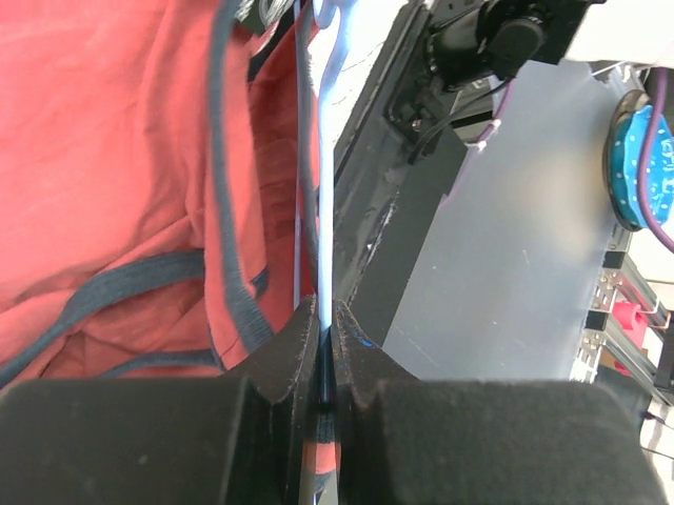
What's the distance to the spot at pixel <431, 116> from the camera position? Give it in cm. No need to be exact.
I'd estimate 41 cm.
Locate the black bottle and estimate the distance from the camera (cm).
I can't find the black bottle in this picture.
At which pixel can you see the red cloth, and how far away, in cm?
<116, 158>, 23 cm
